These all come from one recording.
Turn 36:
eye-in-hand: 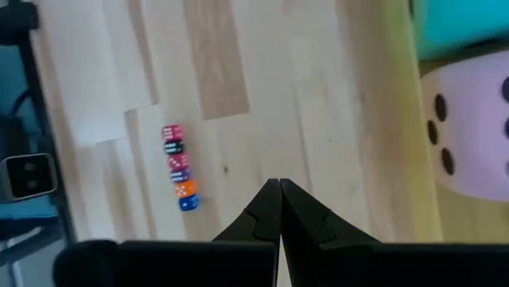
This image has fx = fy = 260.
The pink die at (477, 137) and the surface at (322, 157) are 112 mm apart.
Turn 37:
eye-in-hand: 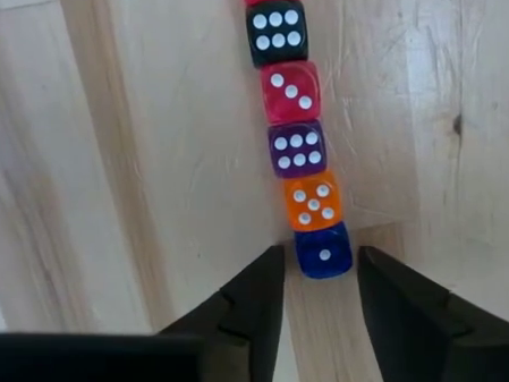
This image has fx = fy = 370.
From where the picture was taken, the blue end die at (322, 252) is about 95 mm away.
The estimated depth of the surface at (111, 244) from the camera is 114 mm.
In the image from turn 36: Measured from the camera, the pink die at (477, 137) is 130 mm away.
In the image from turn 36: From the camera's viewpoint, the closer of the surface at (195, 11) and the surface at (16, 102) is the surface at (195, 11).
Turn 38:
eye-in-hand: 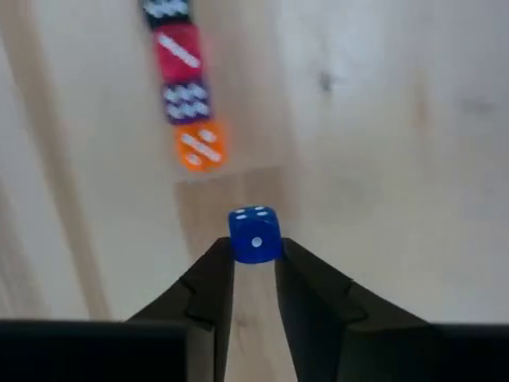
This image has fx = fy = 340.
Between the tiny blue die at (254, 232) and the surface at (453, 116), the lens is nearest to the tiny blue die at (254, 232).
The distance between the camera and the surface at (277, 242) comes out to 99 mm.
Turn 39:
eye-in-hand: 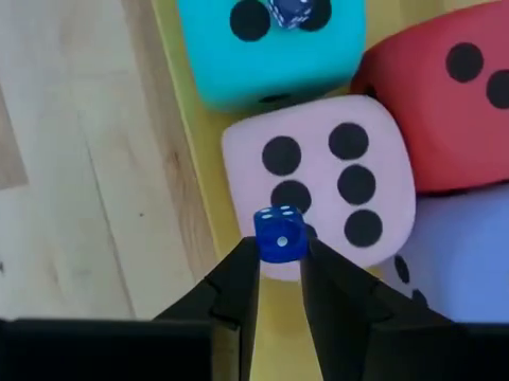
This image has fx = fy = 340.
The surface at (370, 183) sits 151 mm from the camera.
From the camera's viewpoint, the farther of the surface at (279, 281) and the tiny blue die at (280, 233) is the surface at (279, 281).
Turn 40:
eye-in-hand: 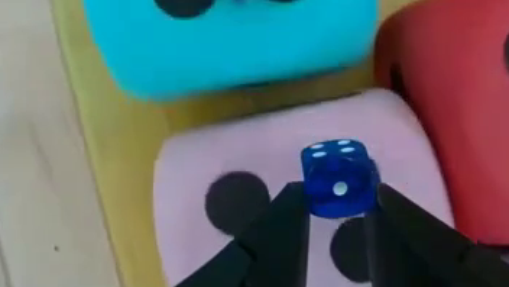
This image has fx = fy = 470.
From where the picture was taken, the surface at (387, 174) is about 124 mm away.
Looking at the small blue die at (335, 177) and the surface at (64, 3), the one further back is the surface at (64, 3).
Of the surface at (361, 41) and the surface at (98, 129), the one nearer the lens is the surface at (361, 41).
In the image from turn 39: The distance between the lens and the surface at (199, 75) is 154 mm.
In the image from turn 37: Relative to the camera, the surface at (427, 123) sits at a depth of 99 mm.
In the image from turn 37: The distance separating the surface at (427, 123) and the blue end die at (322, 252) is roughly 46 mm.
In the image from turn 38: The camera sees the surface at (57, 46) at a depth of 106 mm.
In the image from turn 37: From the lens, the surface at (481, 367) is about 46 mm away.
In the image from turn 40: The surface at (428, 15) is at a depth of 132 mm.
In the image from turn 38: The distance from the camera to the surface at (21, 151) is 112 mm.
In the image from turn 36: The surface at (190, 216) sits 262 mm from the camera.
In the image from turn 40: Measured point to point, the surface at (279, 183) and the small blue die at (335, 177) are 28 mm apart.
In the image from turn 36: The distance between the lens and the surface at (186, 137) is 255 mm.
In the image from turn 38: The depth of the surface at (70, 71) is 108 mm.
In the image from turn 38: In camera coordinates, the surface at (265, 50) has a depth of 113 mm.
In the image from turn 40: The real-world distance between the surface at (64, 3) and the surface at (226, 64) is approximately 115 mm.
